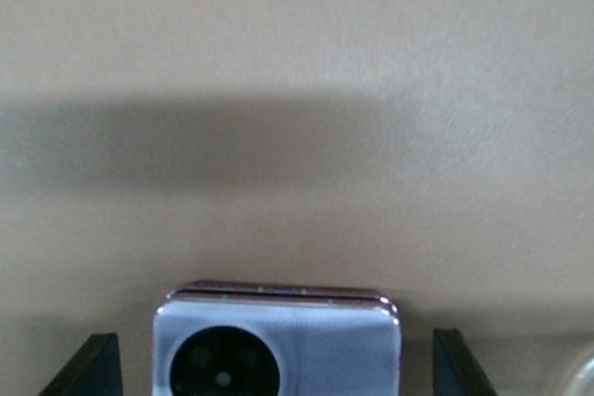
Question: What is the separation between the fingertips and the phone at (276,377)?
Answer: The fingertips are 11mm from the phone at (276,377).

